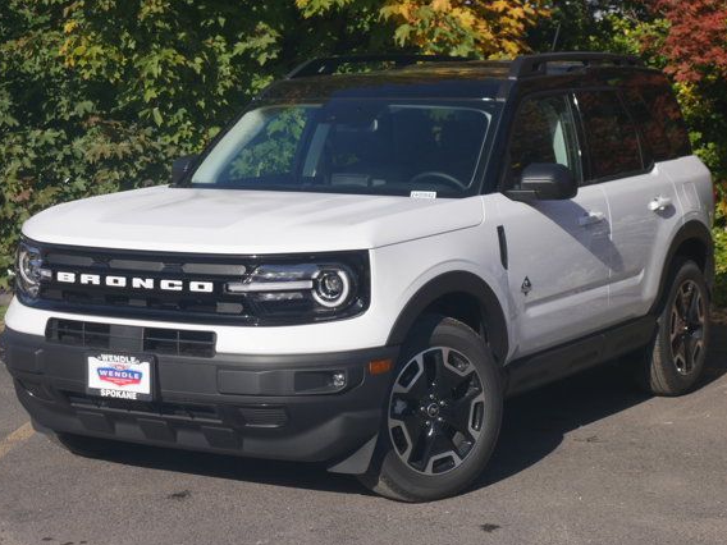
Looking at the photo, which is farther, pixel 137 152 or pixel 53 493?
pixel 137 152

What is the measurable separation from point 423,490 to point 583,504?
68 cm

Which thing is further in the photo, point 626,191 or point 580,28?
point 580,28

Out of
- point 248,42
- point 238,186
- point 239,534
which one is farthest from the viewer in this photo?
point 248,42

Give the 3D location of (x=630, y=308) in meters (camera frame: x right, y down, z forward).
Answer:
(1.41, 0.19, 7.95)

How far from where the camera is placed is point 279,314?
596 centimetres

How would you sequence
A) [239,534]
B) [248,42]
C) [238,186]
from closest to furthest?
[239,534] < [238,186] < [248,42]

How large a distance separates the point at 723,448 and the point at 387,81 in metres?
2.47

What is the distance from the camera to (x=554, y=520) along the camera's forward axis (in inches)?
240

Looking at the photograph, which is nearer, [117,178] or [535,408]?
[535,408]

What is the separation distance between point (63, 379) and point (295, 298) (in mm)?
1088

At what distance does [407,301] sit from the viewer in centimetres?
613

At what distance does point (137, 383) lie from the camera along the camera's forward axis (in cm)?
608

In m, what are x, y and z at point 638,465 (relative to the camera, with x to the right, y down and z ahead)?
(1.28, 0.90, 7.01)

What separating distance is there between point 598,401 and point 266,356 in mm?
3247

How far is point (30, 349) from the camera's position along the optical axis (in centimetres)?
638

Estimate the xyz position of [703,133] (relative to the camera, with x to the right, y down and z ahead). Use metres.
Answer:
(2.80, -1.14, 12.37)

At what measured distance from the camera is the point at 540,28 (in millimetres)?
13059

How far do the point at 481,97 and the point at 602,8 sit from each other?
6155 millimetres

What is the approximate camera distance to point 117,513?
620cm

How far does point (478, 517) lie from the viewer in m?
6.16

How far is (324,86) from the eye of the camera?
7.78 m

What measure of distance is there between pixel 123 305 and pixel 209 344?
49cm
